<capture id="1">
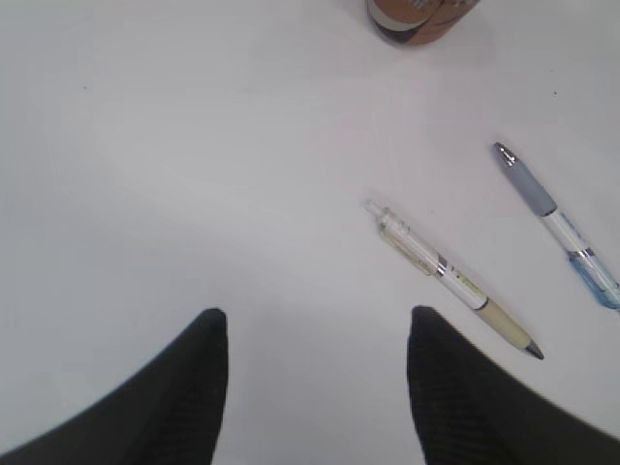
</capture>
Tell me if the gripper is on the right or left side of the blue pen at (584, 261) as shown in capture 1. left
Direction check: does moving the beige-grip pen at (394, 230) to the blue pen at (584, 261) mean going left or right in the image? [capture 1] right
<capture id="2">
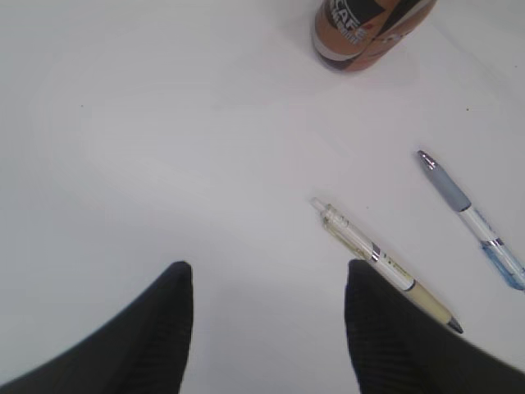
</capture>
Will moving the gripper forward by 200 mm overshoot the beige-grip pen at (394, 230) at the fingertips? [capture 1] yep
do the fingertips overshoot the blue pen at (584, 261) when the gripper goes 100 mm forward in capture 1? nope
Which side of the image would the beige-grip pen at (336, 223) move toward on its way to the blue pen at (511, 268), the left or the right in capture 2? right
